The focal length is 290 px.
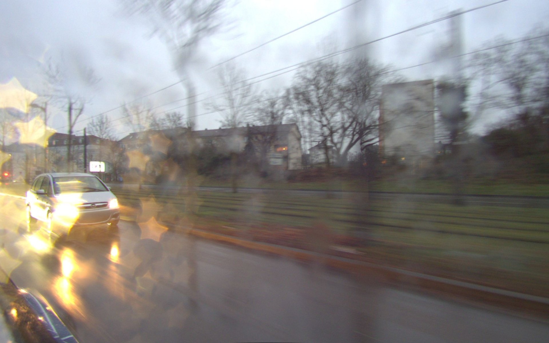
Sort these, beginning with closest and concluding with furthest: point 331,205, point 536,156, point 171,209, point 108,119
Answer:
point 171,209 → point 331,205 → point 536,156 → point 108,119

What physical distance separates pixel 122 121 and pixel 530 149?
36390 mm

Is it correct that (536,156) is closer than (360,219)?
No

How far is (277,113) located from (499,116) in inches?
815

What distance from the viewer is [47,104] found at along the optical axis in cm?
1789

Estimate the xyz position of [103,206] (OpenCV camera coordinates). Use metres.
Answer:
(-5.07, 1.07, 8.66)

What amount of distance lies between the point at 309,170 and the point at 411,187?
11953 mm

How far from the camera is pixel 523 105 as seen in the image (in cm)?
1947

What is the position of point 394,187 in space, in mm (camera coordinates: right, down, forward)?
(10156, 1369, 23349)

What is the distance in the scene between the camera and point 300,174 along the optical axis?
104 ft

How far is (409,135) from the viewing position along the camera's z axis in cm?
7455

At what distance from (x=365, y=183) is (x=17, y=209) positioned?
76.7 ft

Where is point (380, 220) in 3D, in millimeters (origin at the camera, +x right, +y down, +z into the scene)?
(3204, 1406, 8272)

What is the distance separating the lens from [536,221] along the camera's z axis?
7888 mm

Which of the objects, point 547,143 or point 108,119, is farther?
point 108,119

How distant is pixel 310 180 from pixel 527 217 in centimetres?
2163

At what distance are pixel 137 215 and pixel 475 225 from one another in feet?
32.2

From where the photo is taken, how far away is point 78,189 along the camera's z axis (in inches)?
328

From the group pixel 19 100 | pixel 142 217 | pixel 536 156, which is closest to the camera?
pixel 142 217

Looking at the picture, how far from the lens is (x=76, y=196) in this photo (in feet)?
27.4

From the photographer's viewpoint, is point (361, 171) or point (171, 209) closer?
point (171, 209)

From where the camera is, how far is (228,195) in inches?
820

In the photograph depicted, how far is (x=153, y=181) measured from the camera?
56987 mm
